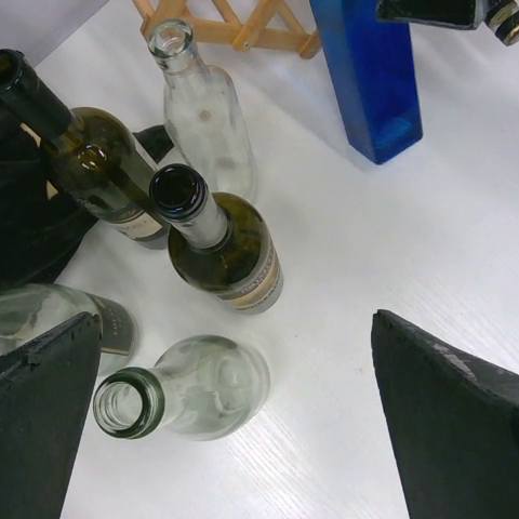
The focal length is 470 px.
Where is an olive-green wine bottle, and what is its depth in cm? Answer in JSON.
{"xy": [103, 167], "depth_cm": 35.2}
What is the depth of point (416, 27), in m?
0.542
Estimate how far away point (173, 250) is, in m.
0.328
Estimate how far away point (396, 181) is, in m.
0.509
